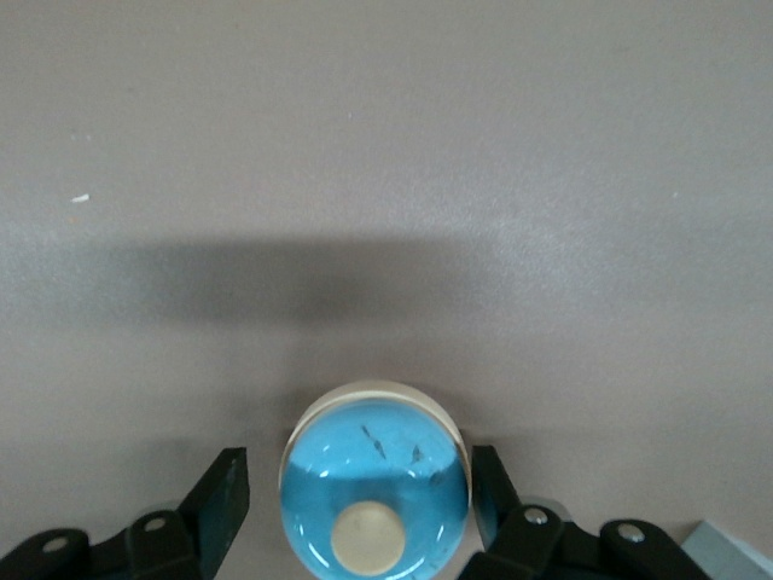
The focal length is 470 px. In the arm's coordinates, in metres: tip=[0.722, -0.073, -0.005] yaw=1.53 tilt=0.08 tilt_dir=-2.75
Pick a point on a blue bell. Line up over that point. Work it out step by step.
Blue bell: pixel (375, 491)
Spot straight below the gripper: (358, 462)
Error right in the image ~ 0.008 m
Error up in the image ~ 0.006 m, after correcting for the viewing angle (in raw pixels, the point is below the landing spot)
Image right, in the arm's axes = (cos(yaw), sin(yaw)) = (cos(1.53), sin(1.53)) = (0.041, 0.999)
Image up, in the arm's axes = (-sin(yaw), cos(yaw)) = (-0.999, 0.041)
Move = error right * image right + error up * image up = 0.008 * (0.041, 0.999) + 0.006 * (-0.999, 0.041) = (-0.006, 0.008) m
New position = tip + move = (0.722, -0.073) + (-0.006, 0.008) = (0.716, -0.065) m
Distance to move = sqrt((-0.006)**2 + 0.008**2) = 0.010 m
Already lined up (within 0.02 m)? 0.010 < 0.02, so yes
